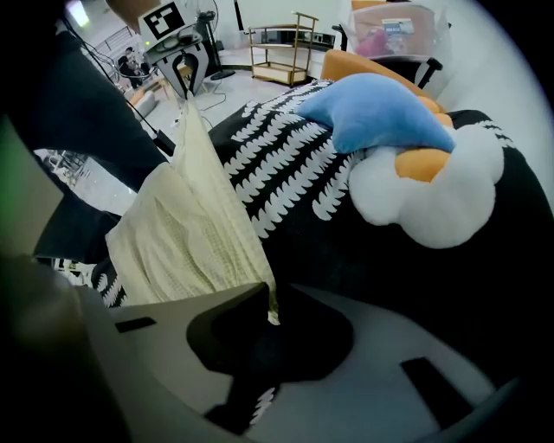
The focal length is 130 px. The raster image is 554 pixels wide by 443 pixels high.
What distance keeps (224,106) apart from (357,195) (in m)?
1.447

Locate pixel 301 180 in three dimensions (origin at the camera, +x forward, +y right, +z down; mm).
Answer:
(241, 47, -72)

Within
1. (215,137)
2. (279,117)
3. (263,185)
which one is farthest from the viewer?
(215,137)

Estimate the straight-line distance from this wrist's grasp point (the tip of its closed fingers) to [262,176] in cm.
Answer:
19.4

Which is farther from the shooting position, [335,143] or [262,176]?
[262,176]

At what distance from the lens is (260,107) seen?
0.956 ft

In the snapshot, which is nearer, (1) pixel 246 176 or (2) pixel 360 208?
(2) pixel 360 208

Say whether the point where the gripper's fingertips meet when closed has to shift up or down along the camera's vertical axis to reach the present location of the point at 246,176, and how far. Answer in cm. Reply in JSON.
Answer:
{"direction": "up", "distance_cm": 13.7}

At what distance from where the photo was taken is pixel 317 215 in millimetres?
226

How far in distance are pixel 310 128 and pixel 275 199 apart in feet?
0.676

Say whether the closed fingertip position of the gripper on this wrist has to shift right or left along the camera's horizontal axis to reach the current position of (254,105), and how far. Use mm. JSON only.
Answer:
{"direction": "left", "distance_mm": 58}

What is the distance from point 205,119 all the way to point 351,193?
1352mm

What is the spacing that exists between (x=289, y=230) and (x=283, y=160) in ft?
0.466

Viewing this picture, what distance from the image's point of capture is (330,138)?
0.273m

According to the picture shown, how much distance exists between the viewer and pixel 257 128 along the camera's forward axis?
284 millimetres

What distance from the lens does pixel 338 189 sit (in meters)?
0.231

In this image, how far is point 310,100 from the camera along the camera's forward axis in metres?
0.259

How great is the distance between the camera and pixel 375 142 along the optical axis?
0.599 ft

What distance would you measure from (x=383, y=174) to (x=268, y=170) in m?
0.212

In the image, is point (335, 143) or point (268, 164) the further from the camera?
point (268, 164)

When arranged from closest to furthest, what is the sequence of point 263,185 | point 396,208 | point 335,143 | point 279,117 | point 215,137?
point 396,208, point 335,143, point 263,185, point 279,117, point 215,137

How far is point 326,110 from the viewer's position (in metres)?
0.238

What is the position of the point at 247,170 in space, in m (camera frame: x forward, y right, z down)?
(0.253, -0.061, -0.098)

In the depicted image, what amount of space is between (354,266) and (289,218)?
13.9cm

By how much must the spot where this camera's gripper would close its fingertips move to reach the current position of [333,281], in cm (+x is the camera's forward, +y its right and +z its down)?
(8.5, 9.9, 5.1)

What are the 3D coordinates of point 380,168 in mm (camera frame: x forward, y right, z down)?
(190, 186, -90)

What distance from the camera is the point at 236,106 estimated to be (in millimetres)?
971
